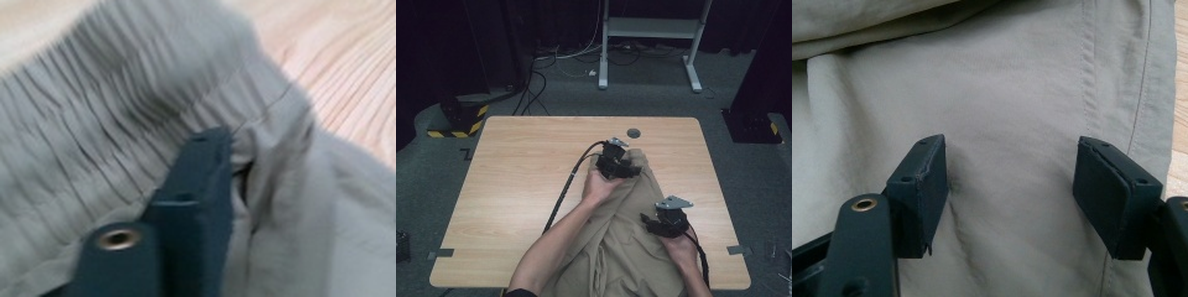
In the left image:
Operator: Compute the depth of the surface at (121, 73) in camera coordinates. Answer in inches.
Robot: 7 inches
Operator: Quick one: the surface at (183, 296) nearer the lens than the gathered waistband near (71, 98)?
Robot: yep
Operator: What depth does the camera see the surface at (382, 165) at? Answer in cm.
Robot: 21 centimetres
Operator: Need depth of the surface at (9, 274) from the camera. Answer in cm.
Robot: 16 centimetres
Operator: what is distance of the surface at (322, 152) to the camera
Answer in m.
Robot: 0.20 metres
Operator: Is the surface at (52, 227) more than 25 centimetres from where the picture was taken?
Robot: nope
